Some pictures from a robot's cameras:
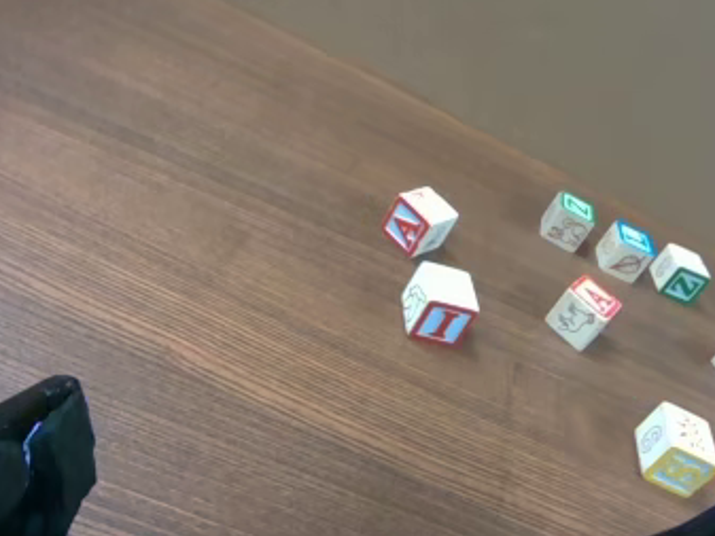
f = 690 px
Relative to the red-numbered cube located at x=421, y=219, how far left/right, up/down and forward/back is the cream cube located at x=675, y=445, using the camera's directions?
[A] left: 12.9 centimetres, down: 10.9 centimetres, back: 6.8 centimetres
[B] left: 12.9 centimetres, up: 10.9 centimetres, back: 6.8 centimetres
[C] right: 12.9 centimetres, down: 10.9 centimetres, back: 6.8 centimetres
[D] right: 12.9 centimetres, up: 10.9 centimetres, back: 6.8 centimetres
C
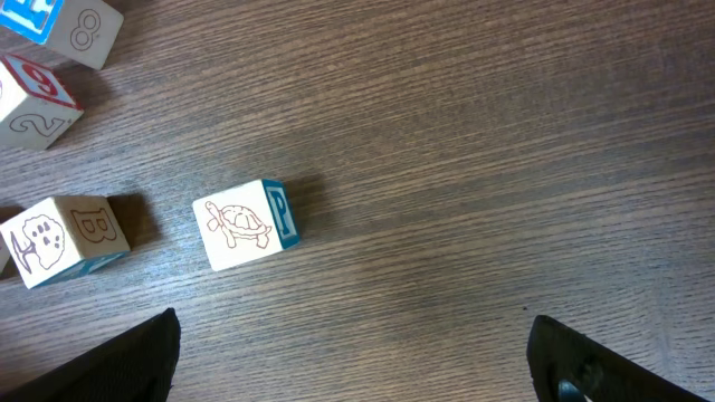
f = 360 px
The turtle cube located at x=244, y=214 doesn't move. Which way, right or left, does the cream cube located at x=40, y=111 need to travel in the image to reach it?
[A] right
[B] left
A
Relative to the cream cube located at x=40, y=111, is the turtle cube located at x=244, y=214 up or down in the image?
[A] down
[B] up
A
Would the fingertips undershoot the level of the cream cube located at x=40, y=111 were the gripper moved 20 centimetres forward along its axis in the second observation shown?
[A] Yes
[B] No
B
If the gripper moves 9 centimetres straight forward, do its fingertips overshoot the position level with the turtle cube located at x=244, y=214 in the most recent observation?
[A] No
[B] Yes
B
